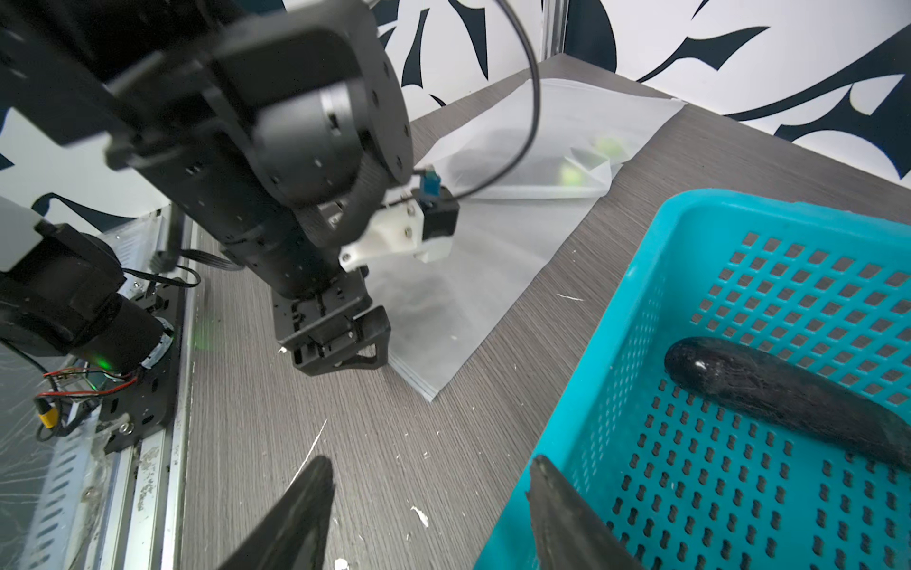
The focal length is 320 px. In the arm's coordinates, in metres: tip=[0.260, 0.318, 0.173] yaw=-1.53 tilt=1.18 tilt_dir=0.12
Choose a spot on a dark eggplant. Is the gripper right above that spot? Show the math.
Dark eggplant: pixel (789, 399)
Spot straight below the gripper: (482, 533)
Error right in the image ~ 0.190 m
Error up in the image ~ 0.055 m
Image right, in the arm's axes = (cos(yaw), sin(yaw)) = (cos(-1.53), sin(-1.53)) = (0.041, -0.999)
Image up, in the arm's axes = (-sin(yaw), cos(yaw)) = (0.999, 0.041)
Move = error right * image right + error up * image up = 0.190 * (0.041, -0.999) + 0.055 * (0.999, 0.041) = (0.063, -0.188) m
New position = tip + move = (0.260, 0.318) + (0.063, -0.188) = (0.323, 0.130) m
Distance to move = sqrt(0.063**2 + (-0.188)**2) = 0.198 m
Lined up (within 0.02 m)? 0.198 >= 0.02, so no
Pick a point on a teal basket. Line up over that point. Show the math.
Teal basket: pixel (655, 276)
Spot straight below the gripper: (482, 533)
Error right in the image ~ 0.120 m
Error up in the image ~ 0.107 m
Image right, in the arm's axes = (cos(yaw), sin(yaw)) = (cos(-1.53), sin(-1.53)) = (0.041, -0.999)
Image up, in the arm's axes = (-sin(yaw), cos(yaw)) = (0.999, 0.041)
Move = error right * image right + error up * image up = 0.120 * (0.041, -0.999) + 0.107 * (0.999, 0.041) = (0.112, -0.115) m
New position = tip + move = (0.260, 0.318) + (0.112, -0.115) = (0.372, 0.203) m
Distance to move = sqrt(0.112**2 + (-0.115)**2) = 0.161 m
Lined up to begin with (within 0.02 m)? 0.161 >= 0.02, so no
